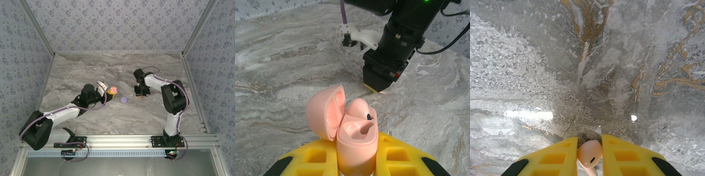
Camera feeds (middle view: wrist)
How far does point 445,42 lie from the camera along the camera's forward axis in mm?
575

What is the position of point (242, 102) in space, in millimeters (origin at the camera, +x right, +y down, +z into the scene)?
(-190, 24, 247)

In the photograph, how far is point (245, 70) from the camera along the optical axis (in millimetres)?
295

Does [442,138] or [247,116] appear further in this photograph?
[442,138]

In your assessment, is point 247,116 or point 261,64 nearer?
point 247,116

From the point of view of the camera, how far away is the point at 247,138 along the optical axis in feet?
0.692

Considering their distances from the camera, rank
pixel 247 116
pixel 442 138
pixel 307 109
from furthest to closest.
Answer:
1. pixel 442 138
2. pixel 247 116
3. pixel 307 109

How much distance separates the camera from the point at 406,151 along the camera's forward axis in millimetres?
66

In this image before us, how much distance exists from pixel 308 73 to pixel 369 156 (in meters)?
0.285

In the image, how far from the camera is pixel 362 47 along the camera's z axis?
254 mm

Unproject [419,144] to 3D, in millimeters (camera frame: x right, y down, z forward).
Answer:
(120, 100, 253)

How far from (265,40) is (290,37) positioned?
6.2 centimetres

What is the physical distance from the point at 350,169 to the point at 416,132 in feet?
0.793

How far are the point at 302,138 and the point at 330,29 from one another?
36.6 cm

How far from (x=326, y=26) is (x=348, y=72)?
0.227 metres

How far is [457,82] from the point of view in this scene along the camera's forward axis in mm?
402

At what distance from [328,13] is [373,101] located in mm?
422

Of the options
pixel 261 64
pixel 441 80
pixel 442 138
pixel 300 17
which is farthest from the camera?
pixel 300 17

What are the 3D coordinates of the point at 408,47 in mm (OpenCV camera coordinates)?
(80, -58, 203)

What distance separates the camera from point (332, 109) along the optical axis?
71mm

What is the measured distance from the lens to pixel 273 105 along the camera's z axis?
25.4 cm

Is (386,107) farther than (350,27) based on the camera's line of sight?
Yes

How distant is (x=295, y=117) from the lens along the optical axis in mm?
247
